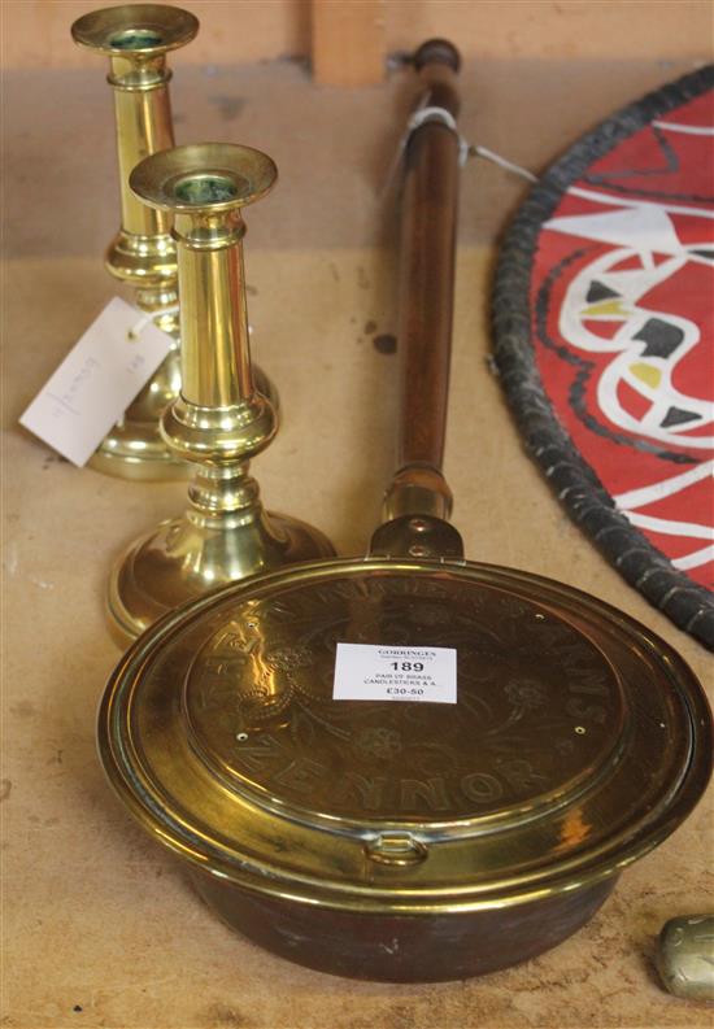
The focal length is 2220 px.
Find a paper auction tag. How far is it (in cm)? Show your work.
Position in the image: (98, 380)
Endpoints: (49, 445), (147, 315)
Span in pixels = √((147 − 49)² + (445 − 315)²) = 163 px
Real span ≈ 7.5 cm
Distance = focal length × real span / span in pixels = 2220 × 7.5 / 163 = 102.1 cm
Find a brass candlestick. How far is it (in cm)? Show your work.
Position in the image: (210, 396)
Endpoints: (199, 594), (214, 143)
Span in pixels = √((214 − 199)² + (594 − 143)²) = 451 px
Real span ≈ 18.0 cm
Distance = focal length × real span / span in pixels = 2220 × 18.0 / 451 = 88.6 cm
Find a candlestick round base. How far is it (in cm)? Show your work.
Position in the image: (201, 562)
Endpoints: (108, 596), (310, 526)
Span in pixels = √((310 − 108)² + (596 − 526)²) = 214 px
Real span ≈ 8.9 cm
Distance = focal length × real span / span in pixels = 2220 × 8.9 / 214 = 92.3 cm
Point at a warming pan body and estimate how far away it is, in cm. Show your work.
Position in the image: (405, 932)
Endpoints: (203, 897), (573, 932)
Span in pixels = √((573 − 203)² + (932 − 897)²) = 372 px
Real span ≈ 12.5 cm
Distance = focal length × real span / span in pixels = 2220 × 12.5 / 372 = 74.6 cm
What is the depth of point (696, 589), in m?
0.92
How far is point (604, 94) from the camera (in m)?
1.35
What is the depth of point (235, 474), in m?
0.91
